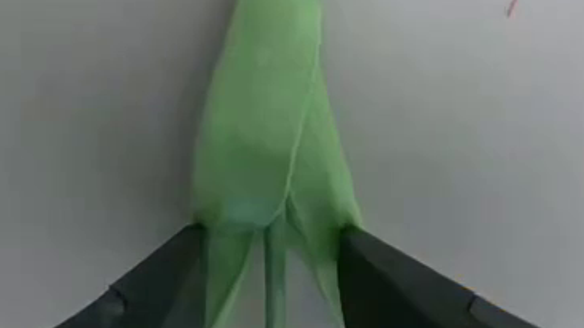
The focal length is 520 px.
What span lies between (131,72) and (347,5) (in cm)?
3.9

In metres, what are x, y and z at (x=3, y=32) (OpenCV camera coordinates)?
(-0.050, -0.023, 0.084)

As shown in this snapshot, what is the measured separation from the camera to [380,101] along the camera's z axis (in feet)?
0.318

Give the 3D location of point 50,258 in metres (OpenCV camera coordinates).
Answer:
(-0.050, 0.020, 0.102)

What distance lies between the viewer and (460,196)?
0.107 m

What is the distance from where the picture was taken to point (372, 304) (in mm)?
89

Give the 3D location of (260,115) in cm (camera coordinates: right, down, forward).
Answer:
(-0.6, -0.9, 9.5)

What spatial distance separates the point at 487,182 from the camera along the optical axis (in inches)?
4.17

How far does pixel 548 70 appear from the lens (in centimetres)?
9.8

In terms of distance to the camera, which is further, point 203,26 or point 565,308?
point 565,308

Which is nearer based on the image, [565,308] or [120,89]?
[120,89]

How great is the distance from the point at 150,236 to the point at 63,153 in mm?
24

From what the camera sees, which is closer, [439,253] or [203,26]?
[203,26]

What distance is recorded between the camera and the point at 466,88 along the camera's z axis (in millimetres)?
98

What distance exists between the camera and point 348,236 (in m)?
0.103

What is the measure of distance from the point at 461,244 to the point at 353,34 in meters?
0.050

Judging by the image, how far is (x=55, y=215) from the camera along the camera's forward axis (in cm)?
9.9

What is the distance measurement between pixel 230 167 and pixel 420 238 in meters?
0.042

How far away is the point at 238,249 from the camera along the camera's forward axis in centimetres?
10.6

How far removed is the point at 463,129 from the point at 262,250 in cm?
4.6

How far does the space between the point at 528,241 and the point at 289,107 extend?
0.058 meters
